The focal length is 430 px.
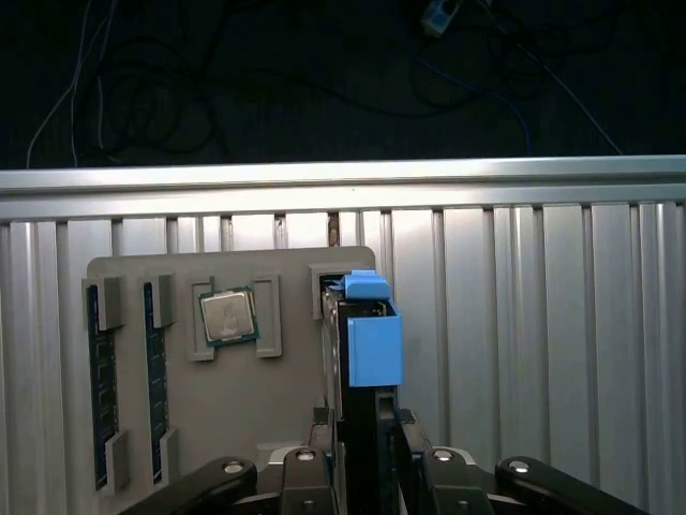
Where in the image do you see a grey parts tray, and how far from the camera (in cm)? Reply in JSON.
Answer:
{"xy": [280, 398], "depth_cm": 31.0}

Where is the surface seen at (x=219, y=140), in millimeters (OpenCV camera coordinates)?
(-327, -326, 1118)

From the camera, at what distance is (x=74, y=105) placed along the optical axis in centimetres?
111.1

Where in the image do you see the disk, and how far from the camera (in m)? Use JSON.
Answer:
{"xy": [364, 334], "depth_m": 0.161}

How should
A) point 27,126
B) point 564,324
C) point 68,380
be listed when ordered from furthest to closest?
point 27,126
point 564,324
point 68,380

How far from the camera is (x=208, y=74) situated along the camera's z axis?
1.11 metres

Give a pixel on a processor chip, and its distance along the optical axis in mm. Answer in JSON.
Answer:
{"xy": [227, 315], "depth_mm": 296}

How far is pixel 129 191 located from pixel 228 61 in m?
0.95

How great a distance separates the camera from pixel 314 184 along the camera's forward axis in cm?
32.0

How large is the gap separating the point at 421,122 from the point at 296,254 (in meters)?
0.95

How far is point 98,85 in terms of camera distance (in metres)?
1.11

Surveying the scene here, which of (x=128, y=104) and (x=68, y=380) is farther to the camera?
(x=128, y=104)

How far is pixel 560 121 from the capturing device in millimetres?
1182

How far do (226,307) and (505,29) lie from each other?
48.30 inches

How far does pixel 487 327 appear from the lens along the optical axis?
1.075 ft

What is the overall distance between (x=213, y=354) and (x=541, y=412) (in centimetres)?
25.4

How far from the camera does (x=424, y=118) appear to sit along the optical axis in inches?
45.37

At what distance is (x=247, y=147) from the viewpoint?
1.12 meters

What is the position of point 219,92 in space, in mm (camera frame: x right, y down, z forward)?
(-328, -451, 1117)
